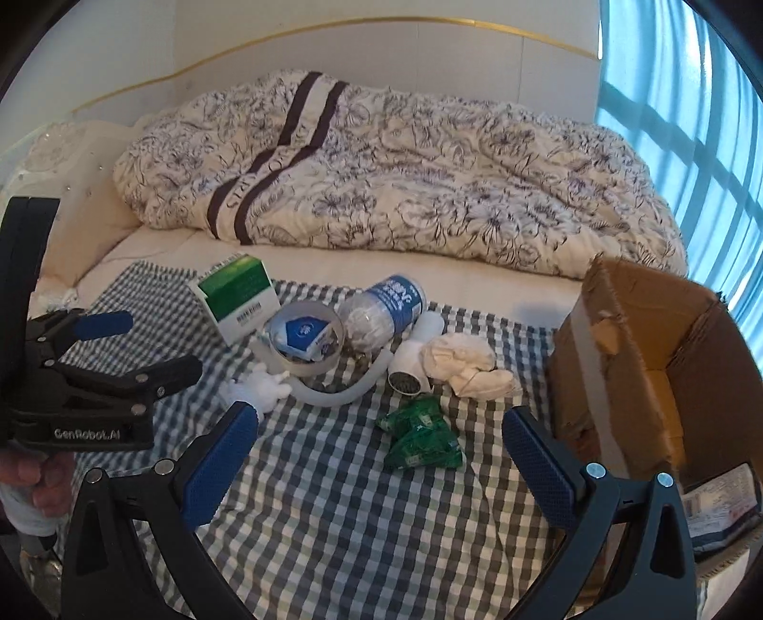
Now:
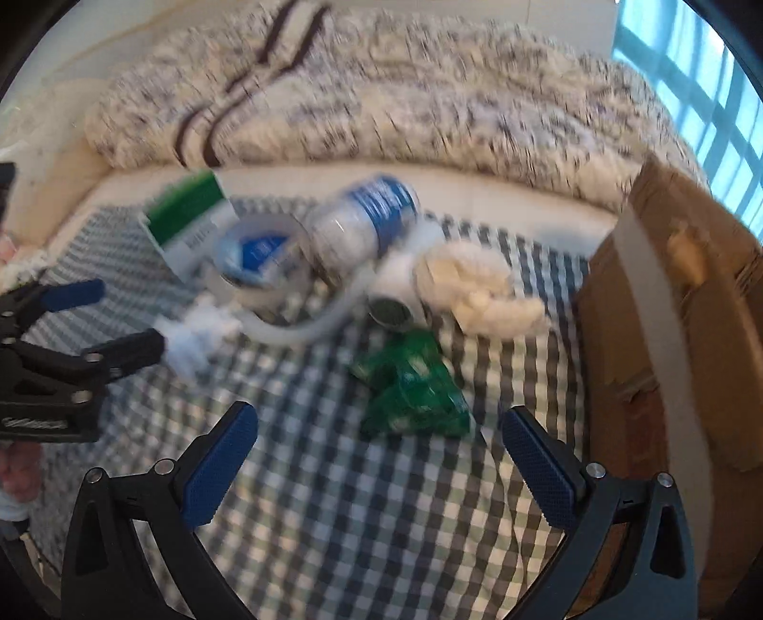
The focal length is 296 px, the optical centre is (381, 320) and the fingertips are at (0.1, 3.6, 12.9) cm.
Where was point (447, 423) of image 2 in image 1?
[446, 459]
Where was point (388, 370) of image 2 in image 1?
[404, 423]
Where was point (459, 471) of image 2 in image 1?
[456, 493]
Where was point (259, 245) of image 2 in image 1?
[301, 326]
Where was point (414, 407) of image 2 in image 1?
[423, 448]
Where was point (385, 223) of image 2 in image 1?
[400, 315]
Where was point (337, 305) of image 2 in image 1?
[364, 377]
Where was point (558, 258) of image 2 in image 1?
[534, 333]
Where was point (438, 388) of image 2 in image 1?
[440, 435]
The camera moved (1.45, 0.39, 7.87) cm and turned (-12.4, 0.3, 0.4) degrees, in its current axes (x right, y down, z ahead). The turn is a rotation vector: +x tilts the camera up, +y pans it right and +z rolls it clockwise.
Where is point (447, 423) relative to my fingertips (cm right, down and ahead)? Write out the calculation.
Match in image 1: (446, 459)
Lens distortion: too large to triangulate
Depth ≈ 16.2 cm
Right of the camera ≈ 3.9 cm
Down from the camera ≈ 6.0 cm
Offset = (right, down, depth) - fingertips = (3.9, 6.0, 16.2) - (0.1, 3.6, 12.9) = (3.8, 2.4, 3.3) cm
Between the fingers? no
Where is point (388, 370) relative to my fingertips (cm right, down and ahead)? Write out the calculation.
Match in image 1: (404, 423)
Lens distortion: too large to triangulate
Depth ≈ 16.8 cm
Right of the camera = (x - centre x) × depth / focal length = (388 - 381) × 16.8 / 296 = 0.4 cm
Down from the camera = (y - centre y) × depth / focal length = (370 - 320) × 16.8 / 296 = 2.8 cm
Offset = (right, down, depth) - fingertips = (0.4, 2.8, 16.8) - (0.1, 3.6, 12.9) = (0.3, -0.8, 3.9) cm
Between the fingers? no
